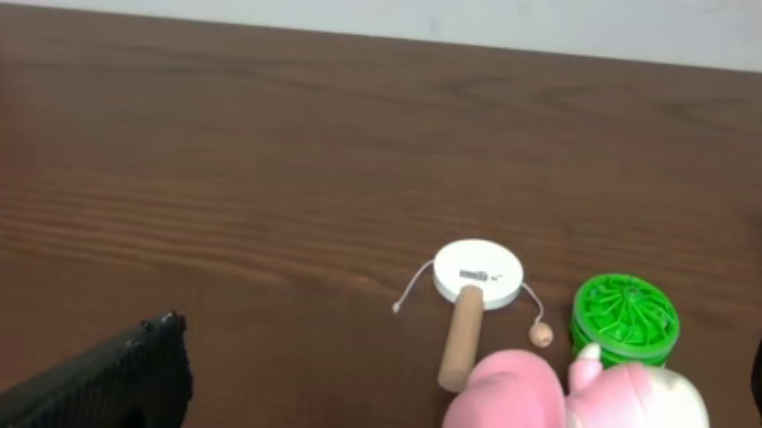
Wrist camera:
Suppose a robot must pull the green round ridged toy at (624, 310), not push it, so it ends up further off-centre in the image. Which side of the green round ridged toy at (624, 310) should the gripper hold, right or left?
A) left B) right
B
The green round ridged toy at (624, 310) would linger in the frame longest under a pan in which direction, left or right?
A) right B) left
A
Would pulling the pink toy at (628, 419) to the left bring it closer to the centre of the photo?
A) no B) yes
B
